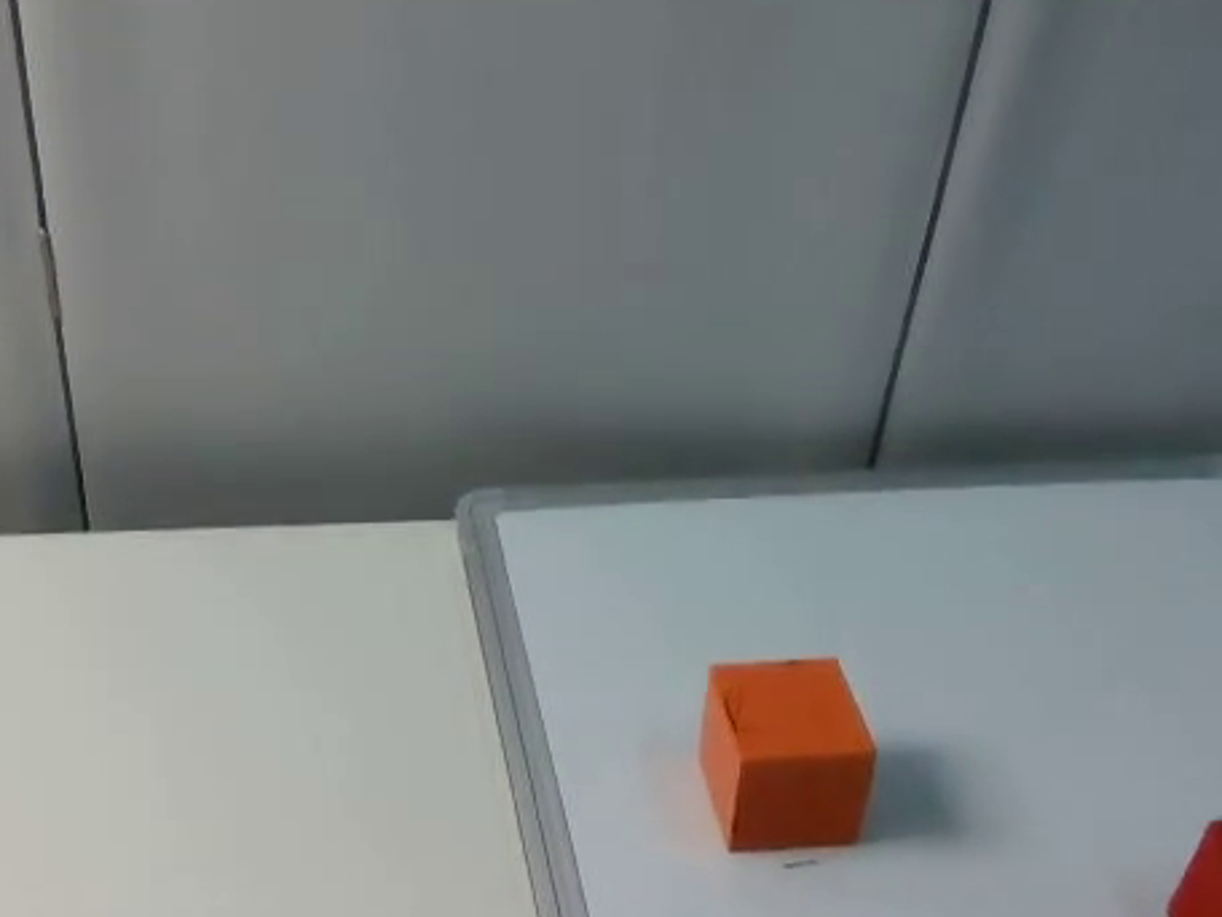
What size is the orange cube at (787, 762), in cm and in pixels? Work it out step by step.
Physical size ≈ 6.9 cm
Edges: (787, 663), (787, 848)
Apparent size = 848 - 663 = 185 px
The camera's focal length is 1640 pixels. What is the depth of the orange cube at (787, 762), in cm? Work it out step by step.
Distance = focal length · physical size / apparent size = 1640 · 6.9 / 185 = 61.2 cm
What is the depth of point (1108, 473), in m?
0.809
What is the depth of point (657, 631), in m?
0.719
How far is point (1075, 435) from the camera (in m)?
0.829
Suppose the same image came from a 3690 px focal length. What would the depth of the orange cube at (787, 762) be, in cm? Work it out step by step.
Distance = focal length · physical size / apparent size = 3690 · 6.9 / 185 = 137.6 cm
